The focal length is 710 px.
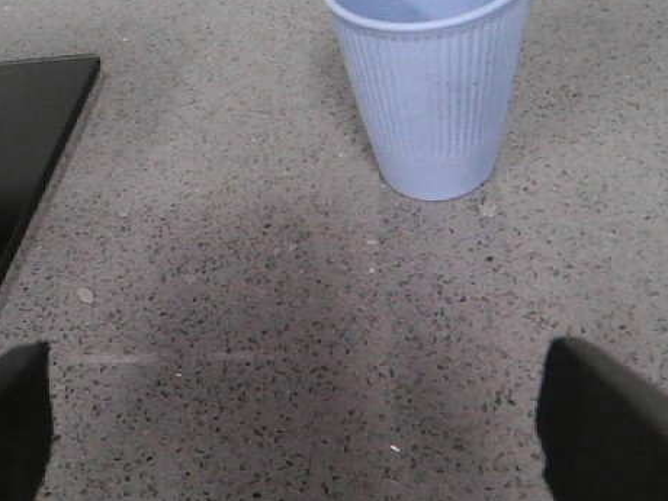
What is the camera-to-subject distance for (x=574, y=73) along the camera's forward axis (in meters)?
0.378

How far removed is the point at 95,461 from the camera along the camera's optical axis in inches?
11.04

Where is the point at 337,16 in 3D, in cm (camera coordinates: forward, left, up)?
(25.9, -0.1, 8.7)

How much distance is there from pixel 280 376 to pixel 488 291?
0.305 feet

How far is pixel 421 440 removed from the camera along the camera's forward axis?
267 mm

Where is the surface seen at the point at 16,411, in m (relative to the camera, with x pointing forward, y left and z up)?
(0.098, 0.044, -0.022)

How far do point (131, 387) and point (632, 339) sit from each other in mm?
199

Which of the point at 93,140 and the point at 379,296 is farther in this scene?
the point at 93,140

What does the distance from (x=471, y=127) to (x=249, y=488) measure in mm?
164

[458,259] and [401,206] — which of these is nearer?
[458,259]

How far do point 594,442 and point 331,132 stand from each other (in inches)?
11.52

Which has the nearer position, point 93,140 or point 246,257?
point 246,257

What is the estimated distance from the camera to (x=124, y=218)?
361 millimetres

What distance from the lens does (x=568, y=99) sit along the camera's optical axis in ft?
1.200

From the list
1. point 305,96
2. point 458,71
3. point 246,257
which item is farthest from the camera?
point 305,96

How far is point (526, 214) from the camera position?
323 millimetres

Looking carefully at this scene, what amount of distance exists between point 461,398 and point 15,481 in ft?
0.651

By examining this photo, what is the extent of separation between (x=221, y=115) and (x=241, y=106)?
1.3 centimetres

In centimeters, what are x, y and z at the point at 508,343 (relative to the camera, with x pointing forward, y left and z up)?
(28.5, -6.8, -3.6)

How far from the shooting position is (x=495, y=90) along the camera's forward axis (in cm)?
28.0

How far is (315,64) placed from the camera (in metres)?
0.418

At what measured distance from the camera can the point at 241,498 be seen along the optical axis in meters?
0.263

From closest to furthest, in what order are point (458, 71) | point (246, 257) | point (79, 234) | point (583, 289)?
point (458, 71) < point (583, 289) < point (246, 257) < point (79, 234)
